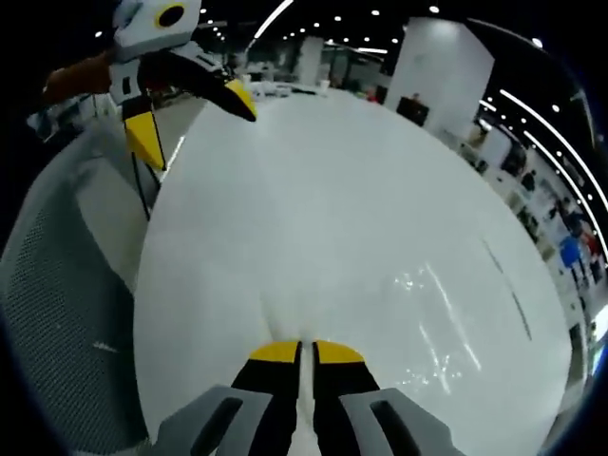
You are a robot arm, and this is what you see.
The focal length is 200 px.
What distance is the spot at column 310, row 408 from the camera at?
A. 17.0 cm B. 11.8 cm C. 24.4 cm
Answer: B
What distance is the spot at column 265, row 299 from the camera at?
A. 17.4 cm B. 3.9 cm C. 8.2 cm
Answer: A
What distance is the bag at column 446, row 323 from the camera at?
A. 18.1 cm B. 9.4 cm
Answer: A
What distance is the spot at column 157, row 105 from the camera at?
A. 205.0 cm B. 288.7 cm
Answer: B
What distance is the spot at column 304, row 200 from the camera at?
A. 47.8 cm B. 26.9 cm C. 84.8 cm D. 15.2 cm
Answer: B
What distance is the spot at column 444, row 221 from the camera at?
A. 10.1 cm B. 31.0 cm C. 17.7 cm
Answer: B
